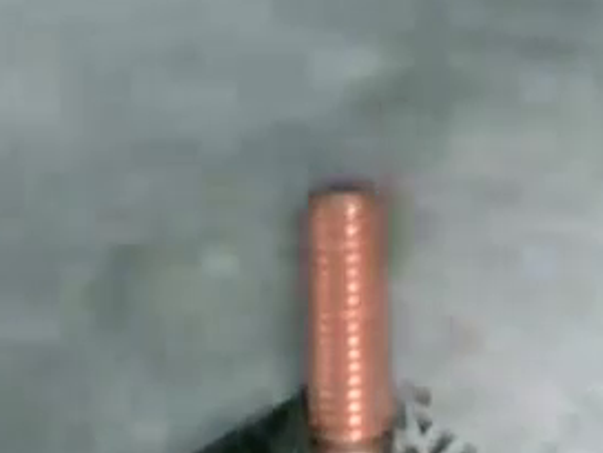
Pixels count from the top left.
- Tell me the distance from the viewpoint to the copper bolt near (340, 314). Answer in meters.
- 0.118 meters, roughly.
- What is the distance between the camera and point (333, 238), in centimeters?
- About 11.8 centimeters.
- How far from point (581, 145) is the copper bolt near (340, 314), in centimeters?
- Roughly 3.4 centimeters in a straight line.
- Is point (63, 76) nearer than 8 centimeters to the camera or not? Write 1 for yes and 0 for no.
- 0
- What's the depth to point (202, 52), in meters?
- It's 0.118 meters away.
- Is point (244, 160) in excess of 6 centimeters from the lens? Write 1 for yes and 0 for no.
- 1
